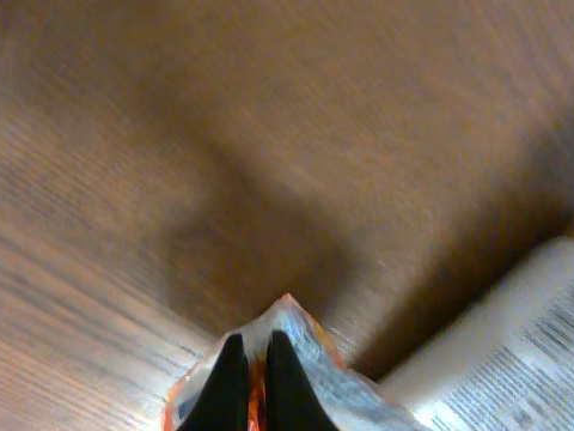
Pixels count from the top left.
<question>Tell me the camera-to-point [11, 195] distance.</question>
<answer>10.5 centimeters</answer>
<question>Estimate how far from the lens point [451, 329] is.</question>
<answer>15.4 centimeters</answer>
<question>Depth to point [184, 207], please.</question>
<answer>12.0 centimeters</answer>
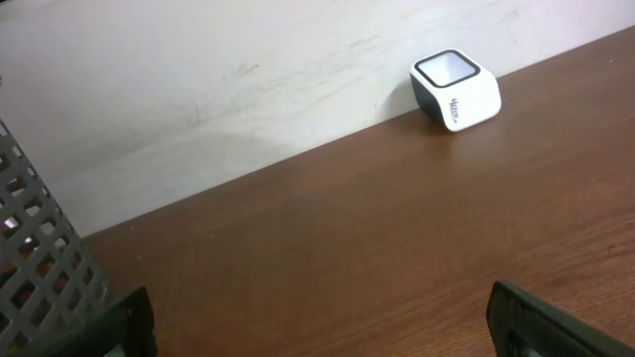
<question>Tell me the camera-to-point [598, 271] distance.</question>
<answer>24.6 centimeters</answer>
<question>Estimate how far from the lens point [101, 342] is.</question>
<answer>7.4 centimeters</answer>
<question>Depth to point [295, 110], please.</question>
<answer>60.8 centimeters</answer>
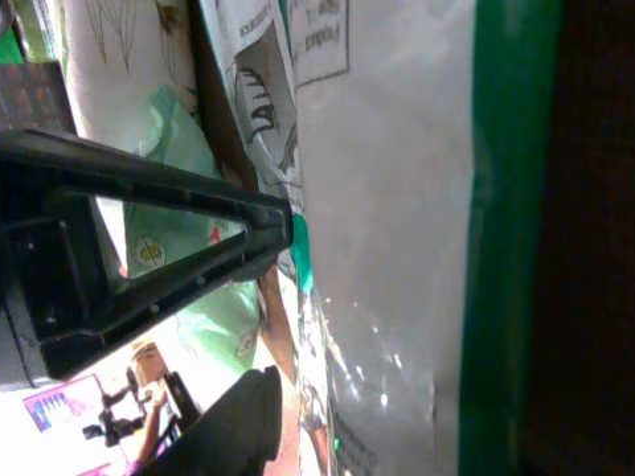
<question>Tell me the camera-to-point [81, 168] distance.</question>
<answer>11.0 centimeters</answer>
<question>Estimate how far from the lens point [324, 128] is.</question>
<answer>7.8 centimeters</answer>
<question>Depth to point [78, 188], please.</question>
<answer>11.2 centimeters</answer>
